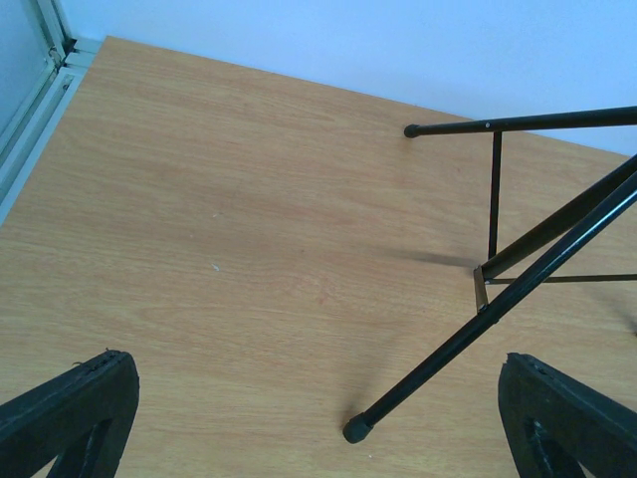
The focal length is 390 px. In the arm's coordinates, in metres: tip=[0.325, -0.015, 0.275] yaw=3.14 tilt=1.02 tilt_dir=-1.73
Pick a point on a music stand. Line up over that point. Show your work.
Music stand: pixel (498, 300)
Spot straight below the gripper: (237, 441)
Offset right in the image ≈ 0.165 m
Offset up in the image ≈ 0.087 m
Image right, in the arm's axes = (cos(yaw), sin(yaw)) = (cos(3.14), sin(3.14)) = (-1.000, 0.002)
Image up, in the arm's axes = (-sin(yaw), cos(yaw)) = (-0.002, -1.000)
Move = offset right * image right + offset up * image up = 0.165 * (-1.000, 0.002) + 0.087 * (-0.002, -1.000) = (-0.165, -0.087) m
New position = tip + move = (0.325, -0.015) + (-0.165, -0.087) = (0.160, -0.102) m
Distance to move = sqrt((-0.165)^2 + (-0.087)^2) = 0.187 m
Lined up before moving (within 0.02 m)? 0.187 >= 0.02, so no
